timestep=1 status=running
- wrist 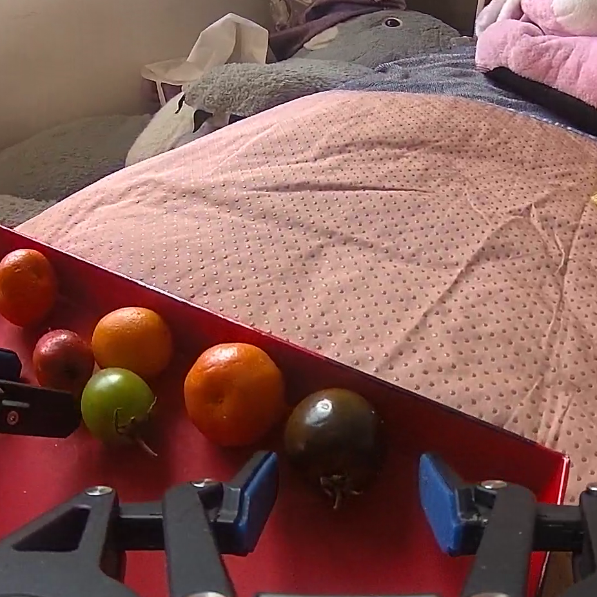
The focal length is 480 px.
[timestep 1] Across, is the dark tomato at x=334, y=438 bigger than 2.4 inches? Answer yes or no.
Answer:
No
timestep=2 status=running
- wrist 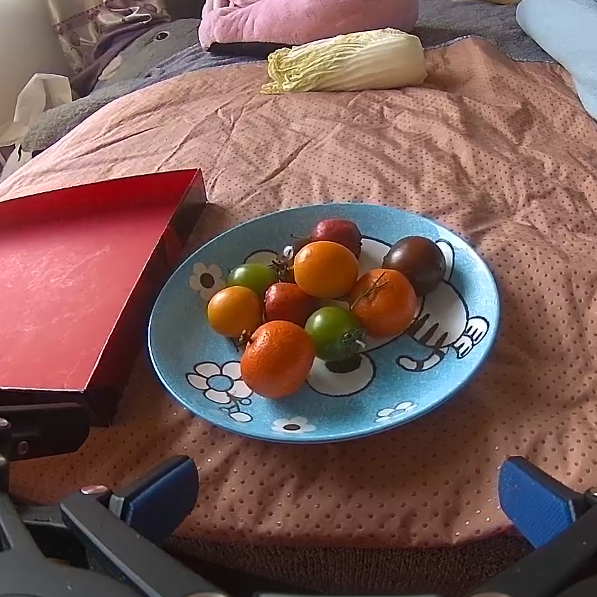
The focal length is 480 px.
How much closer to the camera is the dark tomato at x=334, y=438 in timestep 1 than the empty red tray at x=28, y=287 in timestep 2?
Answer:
7.3 inches
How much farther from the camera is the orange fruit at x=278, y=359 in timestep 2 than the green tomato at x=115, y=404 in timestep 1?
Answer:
2.7 inches
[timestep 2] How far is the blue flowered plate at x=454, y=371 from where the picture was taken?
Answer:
9.5 inches
